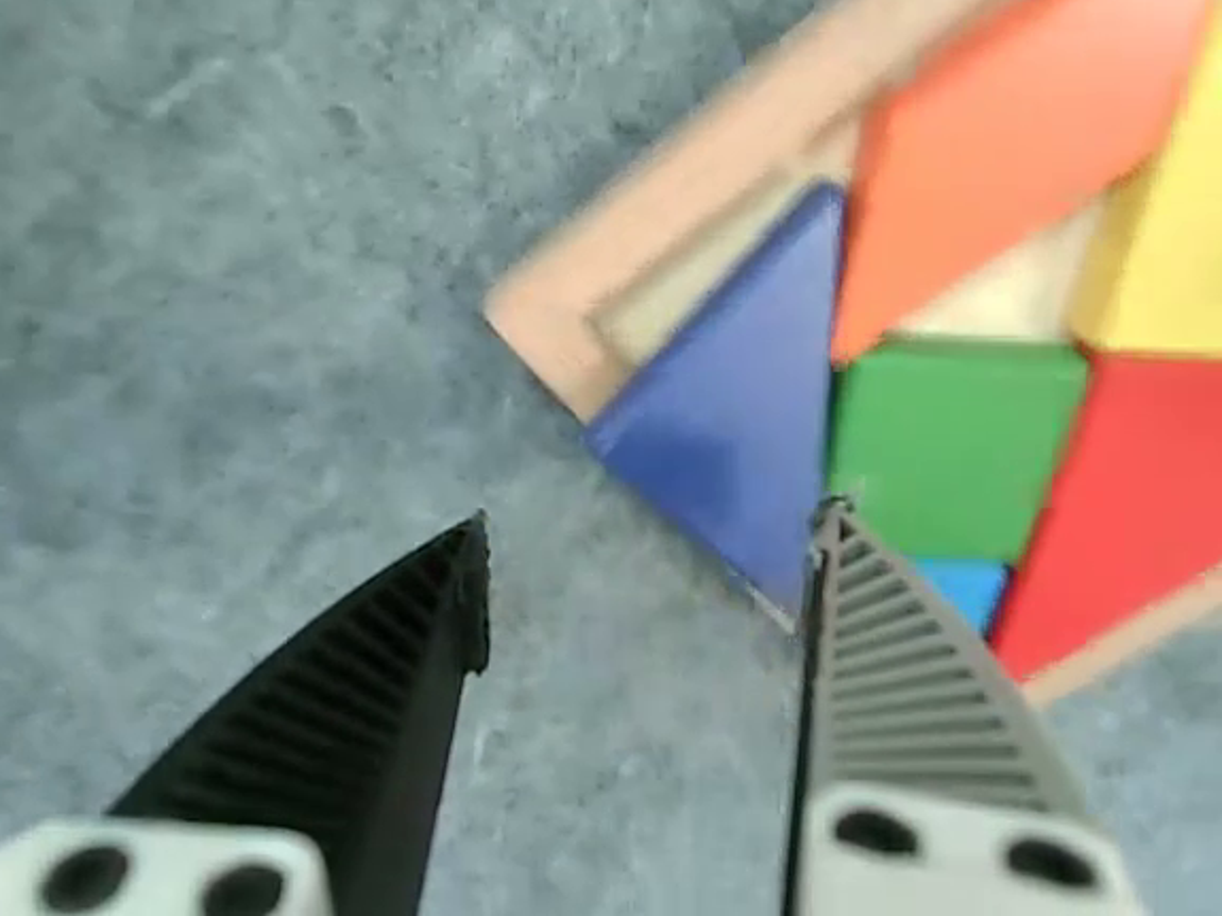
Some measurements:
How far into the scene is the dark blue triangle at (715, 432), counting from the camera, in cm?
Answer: Close to 13.6 centimeters.
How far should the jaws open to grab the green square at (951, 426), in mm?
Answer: Probably around 33 millimeters.
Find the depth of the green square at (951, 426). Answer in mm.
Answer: About 137 millimeters from the camera.
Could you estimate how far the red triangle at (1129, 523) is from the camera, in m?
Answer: Roughly 0.146 meters from the viewpoint.
